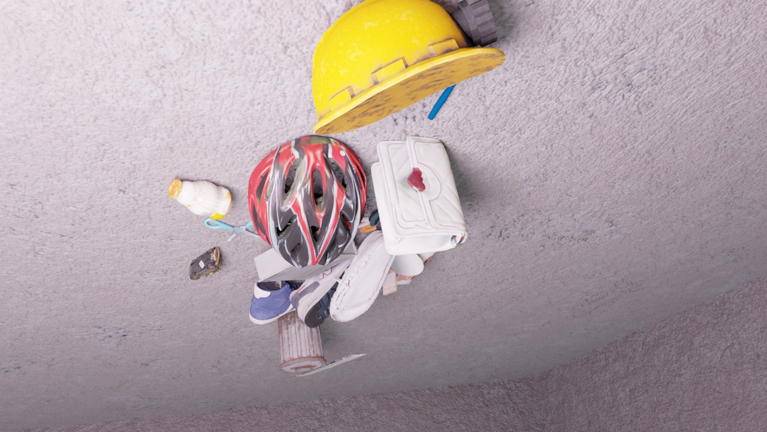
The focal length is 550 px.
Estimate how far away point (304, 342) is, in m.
1.51
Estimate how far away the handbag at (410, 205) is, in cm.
96.8
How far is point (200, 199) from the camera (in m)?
0.95
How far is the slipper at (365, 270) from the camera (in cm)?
128.1
